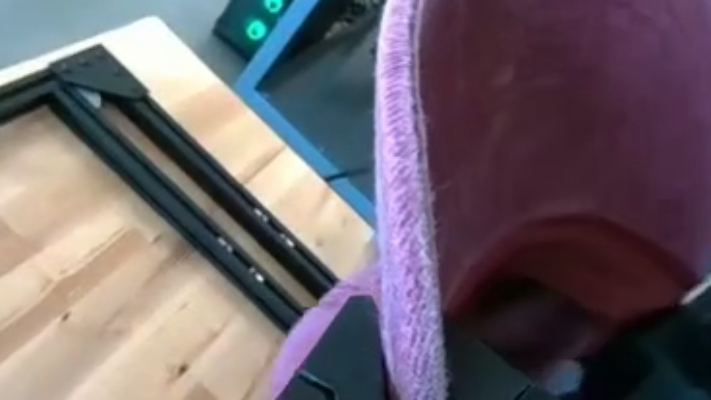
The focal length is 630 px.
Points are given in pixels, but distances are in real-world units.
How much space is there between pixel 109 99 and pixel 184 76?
107 millimetres

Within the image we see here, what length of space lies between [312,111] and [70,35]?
70.5 centimetres

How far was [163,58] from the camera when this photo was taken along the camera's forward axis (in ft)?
2.059

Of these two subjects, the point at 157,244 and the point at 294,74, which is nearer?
the point at 157,244

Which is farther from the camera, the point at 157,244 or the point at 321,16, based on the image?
the point at 321,16

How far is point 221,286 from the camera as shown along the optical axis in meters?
0.511

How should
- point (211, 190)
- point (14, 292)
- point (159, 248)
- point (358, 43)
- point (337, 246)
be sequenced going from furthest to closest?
point (358, 43) > point (337, 246) > point (211, 190) > point (159, 248) > point (14, 292)

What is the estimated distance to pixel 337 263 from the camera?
606 millimetres

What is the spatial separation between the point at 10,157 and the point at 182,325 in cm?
17.9

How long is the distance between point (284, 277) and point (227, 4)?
173.2 cm

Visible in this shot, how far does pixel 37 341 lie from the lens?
40.2cm

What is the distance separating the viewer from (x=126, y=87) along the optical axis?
1.799 feet

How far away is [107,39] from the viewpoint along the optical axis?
59.8 cm

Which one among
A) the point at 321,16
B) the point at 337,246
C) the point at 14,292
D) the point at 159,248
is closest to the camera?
the point at 14,292

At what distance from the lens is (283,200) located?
614 mm

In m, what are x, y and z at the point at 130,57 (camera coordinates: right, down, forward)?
(-0.215, -0.136, 0.602)

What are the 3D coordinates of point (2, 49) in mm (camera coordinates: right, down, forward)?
(-904, -386, 1610)

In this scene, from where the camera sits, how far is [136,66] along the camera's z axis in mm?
598

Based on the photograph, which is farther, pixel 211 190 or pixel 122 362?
pixel 211 190

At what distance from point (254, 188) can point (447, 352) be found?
0.529 metres

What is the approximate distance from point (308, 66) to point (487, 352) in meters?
1.879

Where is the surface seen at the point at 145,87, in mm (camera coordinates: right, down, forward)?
(-187, -99, 561)

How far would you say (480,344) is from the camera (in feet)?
0.284
